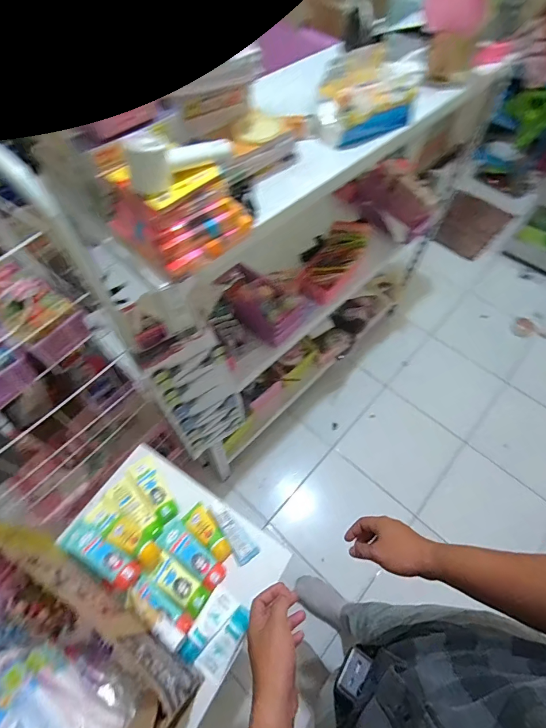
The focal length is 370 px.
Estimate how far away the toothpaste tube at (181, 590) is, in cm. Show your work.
Edge pixels: (157, 565), (203, 606)
Physical size: about 11.1 cm
Size in pixels = sqrt((203 - 157)^2 + (606 - 565)^2) = 62 px
Depth = focal length * physical size / size in pixels = 370 * 11.1 / 62 = 66.2 cm
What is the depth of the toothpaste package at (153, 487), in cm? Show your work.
Edge pixels: (137, 461), (171, 520)
Physical size: about 13.8 cm
Size in pixels = sqrt((171 - 137)^2 + (520 - 461)^2) = 68 px
Depth = focal length * physical size / size in pixels = 370 * 13.8 / 68 = 75.1 cm
